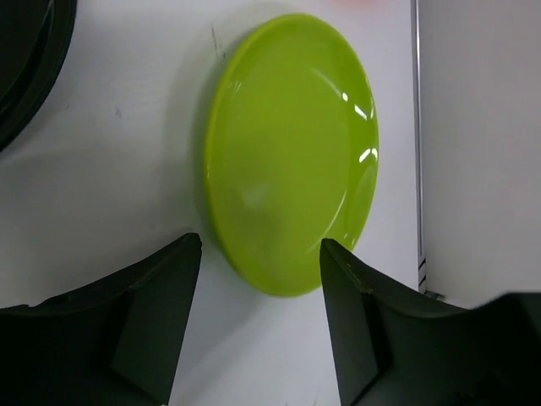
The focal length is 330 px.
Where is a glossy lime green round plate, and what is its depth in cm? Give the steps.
Location: (292, 139)
Edge pixels: (291, 15), (291, 295)
Apparent size = 295 - 15 = 280 px
Physical size ≈ 14.7 cm
Distance = focal length · physical size / apparent size = 330 · 14.7 / 280 = 17.3 cm
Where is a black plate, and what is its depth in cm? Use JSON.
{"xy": [36, 27], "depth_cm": 9.0}
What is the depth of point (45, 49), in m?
0.092
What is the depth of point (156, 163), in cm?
13.3
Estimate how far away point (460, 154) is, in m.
0.400
